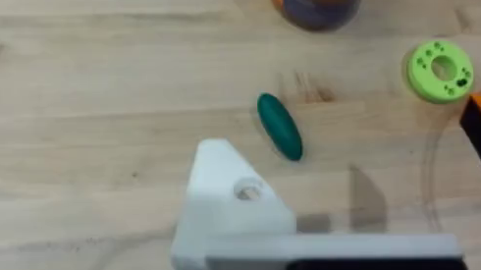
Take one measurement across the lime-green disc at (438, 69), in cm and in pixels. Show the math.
Real size ≈ 9.3 cm
Endpoints: (438, 40), (438, 103)
Apparent size = 103 - 40 = 63 px
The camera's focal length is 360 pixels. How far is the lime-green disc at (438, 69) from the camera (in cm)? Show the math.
Depth = focal length * real size / apparent size = 360 * 9.3 / 63 = 53.1 cm
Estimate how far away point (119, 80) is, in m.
0.467
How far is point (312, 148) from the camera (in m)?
0.463
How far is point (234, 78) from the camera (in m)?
0.492
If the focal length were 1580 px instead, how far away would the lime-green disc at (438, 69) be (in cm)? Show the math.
Depth = focal length * real size / apparent size = 1580 * 9.3 / 63 = 233.2 cm
